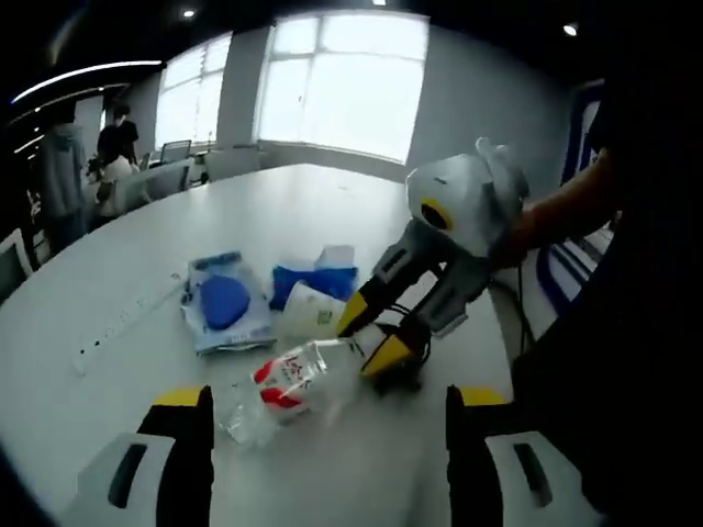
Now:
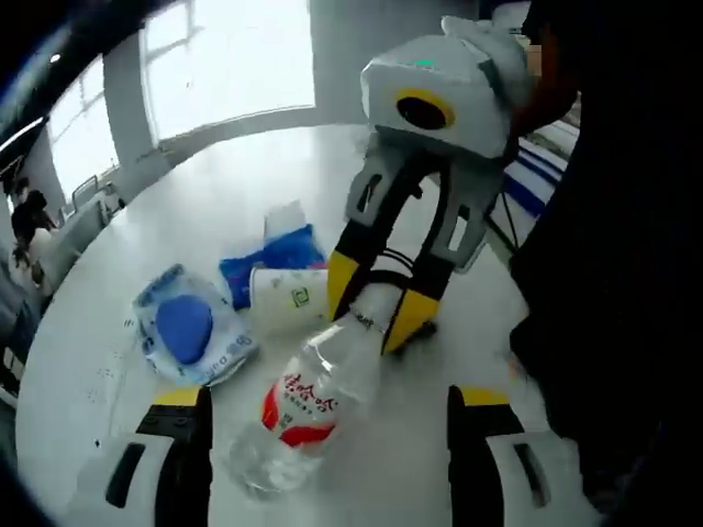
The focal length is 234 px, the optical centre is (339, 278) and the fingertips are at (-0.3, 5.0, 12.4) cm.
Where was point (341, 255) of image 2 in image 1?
[360, 296]
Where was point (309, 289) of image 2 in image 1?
[333, 314]
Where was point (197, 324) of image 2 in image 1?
[234, 303]
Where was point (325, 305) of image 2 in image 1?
[335, 327]
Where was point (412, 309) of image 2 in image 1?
[390, 350]
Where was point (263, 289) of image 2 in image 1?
[298, 300]
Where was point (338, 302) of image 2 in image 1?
[344, 328]
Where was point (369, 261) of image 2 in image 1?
[378, 309]
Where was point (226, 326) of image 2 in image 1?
[257, 315]
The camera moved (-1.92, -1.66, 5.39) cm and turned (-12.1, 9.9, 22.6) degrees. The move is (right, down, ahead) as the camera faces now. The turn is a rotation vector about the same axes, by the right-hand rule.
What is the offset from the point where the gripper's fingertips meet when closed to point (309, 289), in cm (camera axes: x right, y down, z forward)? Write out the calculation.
Match in image 1: (333, 314)
Lens distortion: small
With the camera's turn undone = (333, 314) rotated by (12.1, -9.9, -22.6) degrees = (298, 273)
Disparity in y = 273 - 289 = -16 px
Pixels from centre = 273 - 278 = -5 px
Depth = (focal length * move down - pixels from centre * move ahead) / disparity = (234 * (-1.66) - (-5) * 5.39) / (-16) = (-388.44 - (-26.95)) / (-16) = -361.49 / (-16) = 22.6 cm
Right of the camera = (x - centre x) * depth / focal length = (309 - 339) * 22.6 / 234 = -2.9 cm
Down from the camera = (y - centre y) * depth / focal length = (289 - 278) * 22.6 / 234 = 1.1 cm
Offset = (right, down, depth) - fingertips = (-2.9, 1.1, 22.6) - (-0.3, 5.0, 12.4) = (-2.6, -3.9, 10.2) cm
If I closed now, would that point be between the fingertips? no
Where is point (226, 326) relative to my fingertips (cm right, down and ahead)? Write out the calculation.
Match in image 1: (257, 315)
Lens distortion: small
With the camera's turn undone = (257, 315) rotated by (12.1, -9.9, -22.6) degrees = (224, 305)
Disparity in y = 305 - 326 = -21 px
Pixels from centre = 305 - 278 = 27 px
Depth = (focal length * move down - pixels from centre * move ahead) / disparity = (234 * (-1.66) - 27 * 5.39) / (-21) = (-388.44 - 145.53) / (-21) = -533.97 / (-21) = 25.4 cm
Right of the camera ~ -13.6 cm
Down from the camera ~ 5.8 cm
Offset = (right, down, depth) - fingertips = (-13.6, 5.8, 25.4) - (-0.3, 5.0, 12.4) = (-13.3, 0.8, 13.0) cm
If I closed now, would that point be between the fingertips? no
